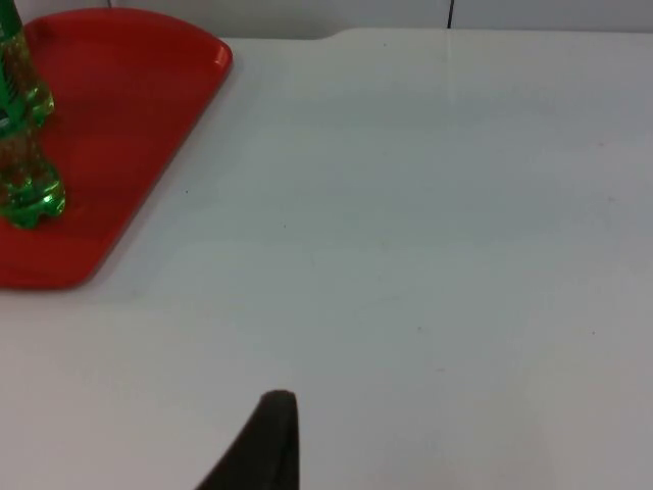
depth of the surface at x=264, y=390
Answer in centimeters. Digits only.
43.0

Let me check the distance from the surface at x=188, y=110 to the surface at x=182, y=66. Answer in centimeters. Digits only.
7.8

If I drew a straight line from the surface at x=534, y=406 to the surface at x=279, y=343, how long would it be? Answer in centimeters. Digits only.
18.1

In this picture, how far from the camera is the surface at x=209, y=340? Answer in centimeters. Digits only.
45.7

What's nearer the camera in this picture, the surface at x=534, y=406 or the surface at x=182, y=66?
surface at x=534, y=406

